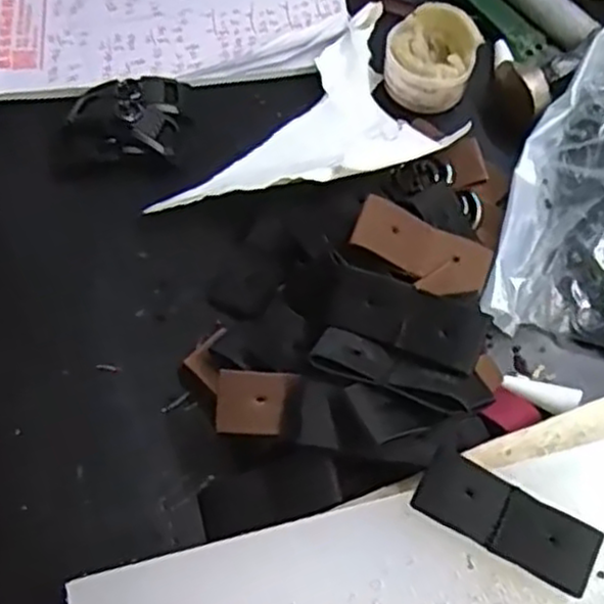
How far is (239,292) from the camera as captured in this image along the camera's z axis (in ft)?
1.189

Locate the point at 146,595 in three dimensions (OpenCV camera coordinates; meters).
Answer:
(-0.054, 0.103, 0.262)

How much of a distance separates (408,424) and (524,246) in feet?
0.390

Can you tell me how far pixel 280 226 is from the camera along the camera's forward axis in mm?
364

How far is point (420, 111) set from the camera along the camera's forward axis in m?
0.408

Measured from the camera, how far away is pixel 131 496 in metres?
0.322

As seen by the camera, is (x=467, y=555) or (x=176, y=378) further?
(x=176, y=378)

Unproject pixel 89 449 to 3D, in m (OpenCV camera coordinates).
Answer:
(-0.094, 0.065, 0.332)

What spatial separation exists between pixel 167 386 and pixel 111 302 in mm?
56

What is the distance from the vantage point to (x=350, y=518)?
274mm

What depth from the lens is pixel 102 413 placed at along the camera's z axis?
0.340 metres

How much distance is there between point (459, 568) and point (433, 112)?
241 mm

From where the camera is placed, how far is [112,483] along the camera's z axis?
324mm

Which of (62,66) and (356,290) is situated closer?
(356,290)

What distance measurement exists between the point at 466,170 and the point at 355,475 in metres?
0.160

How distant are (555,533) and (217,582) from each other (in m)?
0.119

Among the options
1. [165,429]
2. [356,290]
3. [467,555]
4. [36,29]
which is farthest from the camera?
[36,29]

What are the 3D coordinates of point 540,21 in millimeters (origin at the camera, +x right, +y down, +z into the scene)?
(129, -152, 419)

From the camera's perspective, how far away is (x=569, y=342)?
353 mm

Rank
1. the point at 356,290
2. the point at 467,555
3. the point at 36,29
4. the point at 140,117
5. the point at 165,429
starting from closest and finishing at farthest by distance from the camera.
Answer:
1. the point at 467,555
2. the point at 356,290
3. the point at 165,429
4. the point at 140,117
5. the point at 36,29

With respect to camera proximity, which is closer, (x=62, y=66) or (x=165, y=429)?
(x=165, y=429)

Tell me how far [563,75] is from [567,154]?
0.151 feet

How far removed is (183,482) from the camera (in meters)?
0.325
